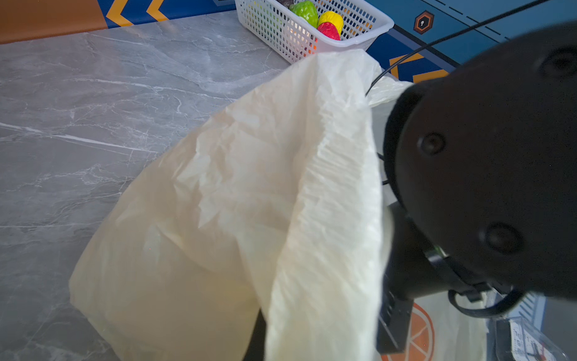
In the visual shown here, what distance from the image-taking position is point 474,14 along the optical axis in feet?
1.598

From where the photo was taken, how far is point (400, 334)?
0.127m

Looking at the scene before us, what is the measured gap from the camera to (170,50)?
41.7 centimetres

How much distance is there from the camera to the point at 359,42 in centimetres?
40.0

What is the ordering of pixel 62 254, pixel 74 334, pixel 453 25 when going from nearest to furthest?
pixel 74 334 < pixel 62 254 < pixel 453 25

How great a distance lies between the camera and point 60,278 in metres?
0.201

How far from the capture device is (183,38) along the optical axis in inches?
17.57

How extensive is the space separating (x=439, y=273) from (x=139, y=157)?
34.6cm

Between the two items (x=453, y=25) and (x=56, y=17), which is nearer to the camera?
(x=56, y=17)

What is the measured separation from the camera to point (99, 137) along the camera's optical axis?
0.284 m

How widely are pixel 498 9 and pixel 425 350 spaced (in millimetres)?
635

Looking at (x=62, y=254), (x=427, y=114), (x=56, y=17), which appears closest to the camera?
(x=427, y=114)

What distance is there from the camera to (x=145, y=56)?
1.278 ft

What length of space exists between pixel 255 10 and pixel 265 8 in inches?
1.55

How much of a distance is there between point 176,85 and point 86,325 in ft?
1.126

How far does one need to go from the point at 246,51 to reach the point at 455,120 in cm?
51.5

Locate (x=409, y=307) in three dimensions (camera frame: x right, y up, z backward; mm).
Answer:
(81, -80, -147)

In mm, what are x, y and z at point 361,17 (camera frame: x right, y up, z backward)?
(183, 389, -532)

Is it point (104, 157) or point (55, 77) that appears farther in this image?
point (55, 77)

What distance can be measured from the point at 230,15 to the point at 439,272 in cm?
67.8

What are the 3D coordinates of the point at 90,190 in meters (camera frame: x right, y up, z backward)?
(-0.246, -0.011, -0.247)

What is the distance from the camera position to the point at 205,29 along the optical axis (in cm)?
48.4

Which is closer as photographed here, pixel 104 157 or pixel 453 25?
pixel 104 157
